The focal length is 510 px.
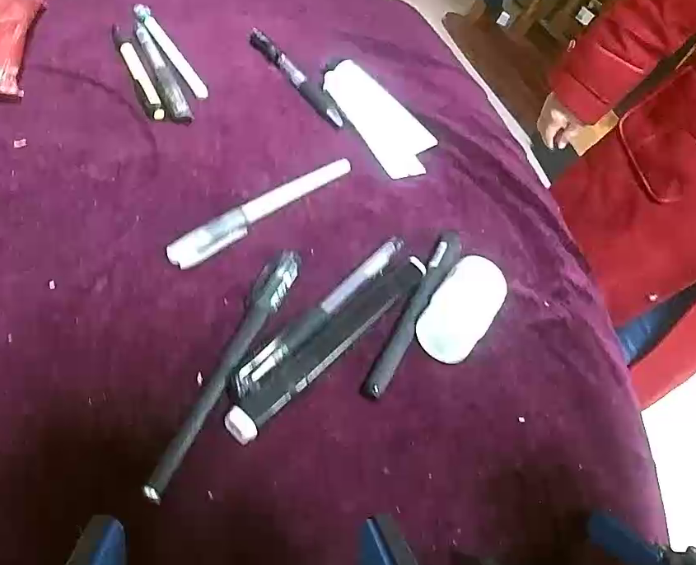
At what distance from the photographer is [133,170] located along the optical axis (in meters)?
0.26

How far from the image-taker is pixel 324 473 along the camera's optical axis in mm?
204

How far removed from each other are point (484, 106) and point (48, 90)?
15.33 inches

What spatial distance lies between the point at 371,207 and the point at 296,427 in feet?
0.52

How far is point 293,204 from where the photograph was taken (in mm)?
292

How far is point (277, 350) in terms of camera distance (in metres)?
0.22

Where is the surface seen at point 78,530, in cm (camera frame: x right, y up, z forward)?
(-9.7, -8.9, 14.9)

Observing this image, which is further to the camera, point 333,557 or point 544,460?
point 544,460

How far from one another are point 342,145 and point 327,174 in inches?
1.72

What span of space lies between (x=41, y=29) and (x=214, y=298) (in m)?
0.30

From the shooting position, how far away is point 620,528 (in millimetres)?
228

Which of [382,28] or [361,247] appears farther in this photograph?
[382,28]

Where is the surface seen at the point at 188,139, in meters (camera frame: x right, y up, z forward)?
(-0.093, 0.091, 0.293)

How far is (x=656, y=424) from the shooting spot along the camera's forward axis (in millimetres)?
1436

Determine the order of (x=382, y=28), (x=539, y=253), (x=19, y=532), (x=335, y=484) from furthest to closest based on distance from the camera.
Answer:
(x=382, y=28)
(x=539, y=253)
(x=335, y=484)
(x=19, y=532)

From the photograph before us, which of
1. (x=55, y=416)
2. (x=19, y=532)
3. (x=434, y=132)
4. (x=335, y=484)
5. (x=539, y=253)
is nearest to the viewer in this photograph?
(x=19, y=532)

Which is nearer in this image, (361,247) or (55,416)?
(55,416)

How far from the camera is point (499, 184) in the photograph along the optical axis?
1.294 ft

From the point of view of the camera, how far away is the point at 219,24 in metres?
0.40

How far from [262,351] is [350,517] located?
3.21 inches

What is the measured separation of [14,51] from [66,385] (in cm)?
25.7

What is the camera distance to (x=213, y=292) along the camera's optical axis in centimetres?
23.5

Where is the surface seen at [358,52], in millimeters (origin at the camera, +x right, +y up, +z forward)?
(20, 223, 454)
